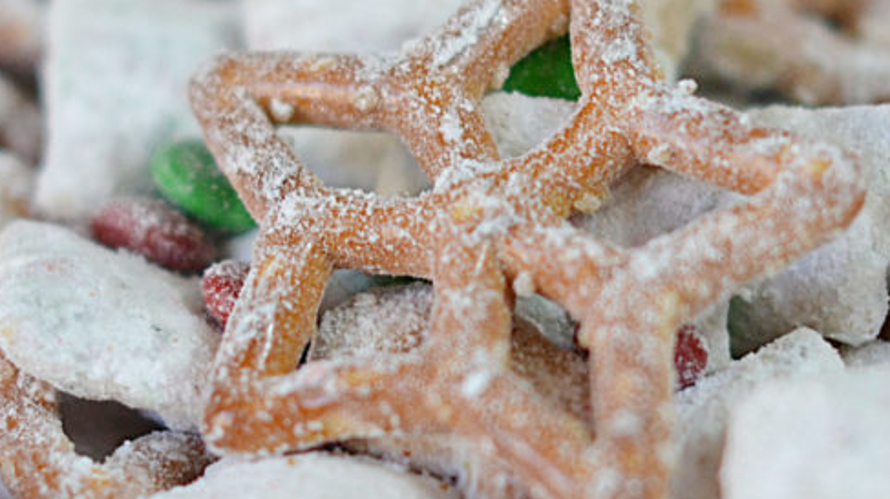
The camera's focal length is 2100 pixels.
How far does the star-shaped pretzel at x=499, y=236 lie from the point of view of this shot (millimeters)? Number only. -> 132
What is the true 3D distance from the red candy piece at x=154, y=233 to the star-shaped pretzel at x=499, y=236 (millimeters)? Number only. -> 31
